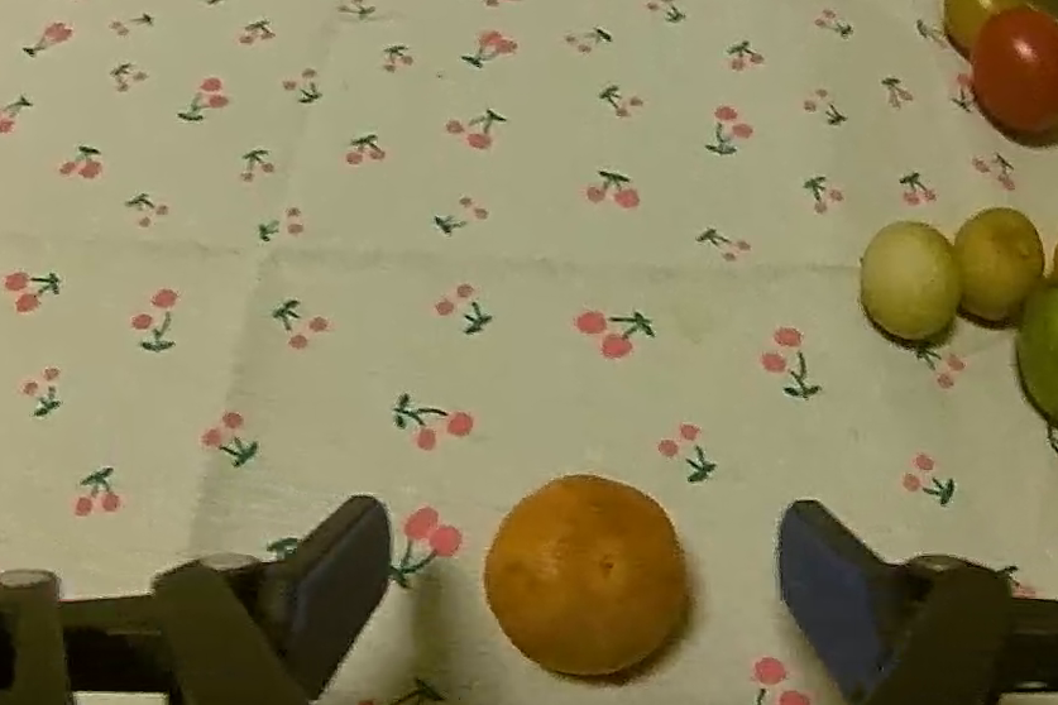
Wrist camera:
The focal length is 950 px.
### What's the minimum gripper opening that fits around the orange fruit located at 583,572? Round it. Reply in plain English.
I'd estimate 4 centimeters.

### Measure the cherry-print cloth located at 435,144 to the orange fruit located at 583,572, straight line. Round it. Reply in plain English.
That's roughly 14 centimeters.

